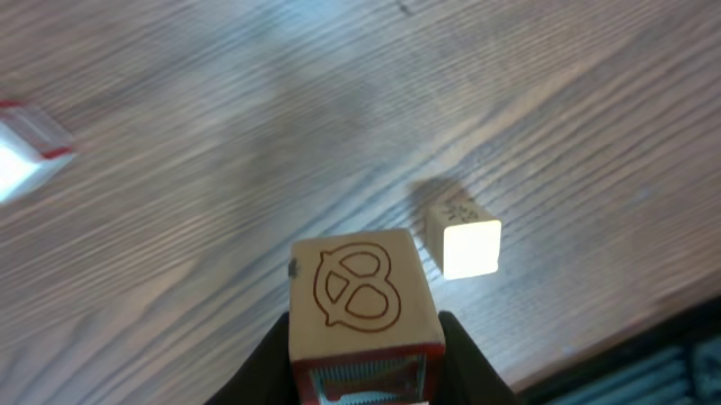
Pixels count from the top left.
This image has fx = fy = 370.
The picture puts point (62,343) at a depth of 204 millimetres.
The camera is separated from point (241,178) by 187 millimetres.
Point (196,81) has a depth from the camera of 169 millimetres.
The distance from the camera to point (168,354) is 216 millimetres.
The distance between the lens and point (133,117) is 170 millimetres.
